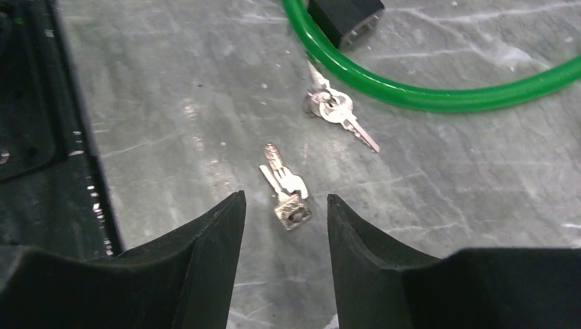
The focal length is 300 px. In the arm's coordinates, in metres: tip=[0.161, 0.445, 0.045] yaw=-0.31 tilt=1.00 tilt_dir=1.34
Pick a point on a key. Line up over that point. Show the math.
Key: at (293, 212)
Spot straight below the gripper: (292, 200)
Error right in the image ~ 0.001 m
Error up in the image ~ -0.008 m
Image right, in the arm's axes = (cos(yaw), sin(yaw)) = (cos(-0.31), sin(-0.31)) = (0.952, -0.305)
Image up, in the arm's axes = (-sin(yaw), cos(yaw)) = (0.305, 0.952)
Move = error right * image right + error up * image up = 0.001 * (0.952, -0.305) + (-0.008) * (0.305, 0.952) = (-0.001, -0.008) m
Target = tip + move = (0.161, 0.445) + (-0.001, -0.008) = (0.160, 0.437) m
Length of the move = sqrt((-0.001)**2 + (-0.008)**2) = 0.008 m
Already lined up (within 0.02 m)? 0.008 < 0.02, so yes
